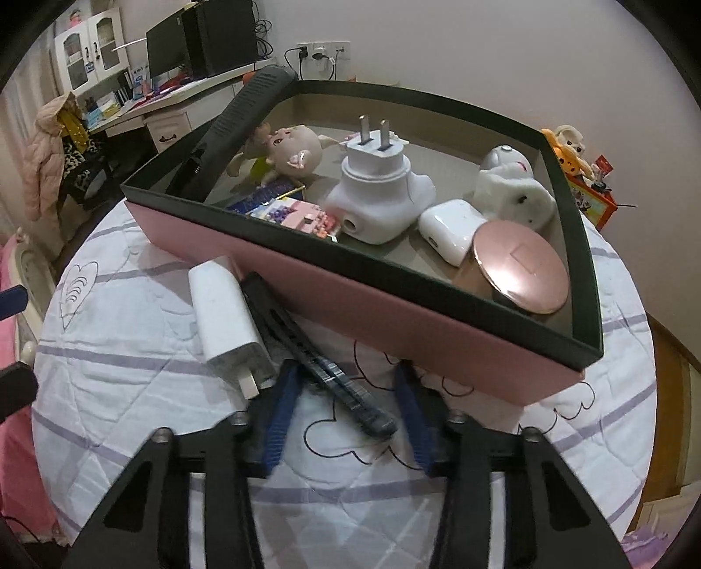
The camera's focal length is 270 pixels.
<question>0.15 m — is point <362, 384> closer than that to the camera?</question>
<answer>Yes</answer>
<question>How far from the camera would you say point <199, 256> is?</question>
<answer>It's 13.7 cm away.</answer>
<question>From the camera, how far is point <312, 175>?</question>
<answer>19.8 cm.</answer>
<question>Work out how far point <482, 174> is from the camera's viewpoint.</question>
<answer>Close to 13.8 cm.</answer>
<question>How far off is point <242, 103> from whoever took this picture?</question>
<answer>Somewhere near 14.1 cm.</answer>
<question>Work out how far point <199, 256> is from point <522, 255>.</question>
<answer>It's about 15.9 cm.</answer>
